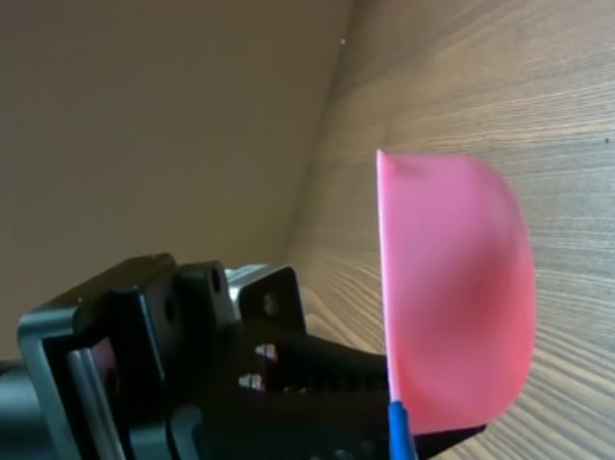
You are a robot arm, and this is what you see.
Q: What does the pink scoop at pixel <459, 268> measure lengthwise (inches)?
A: That's around 2.5 inches.
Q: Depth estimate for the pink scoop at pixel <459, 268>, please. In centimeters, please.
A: 12.0 centimeters.
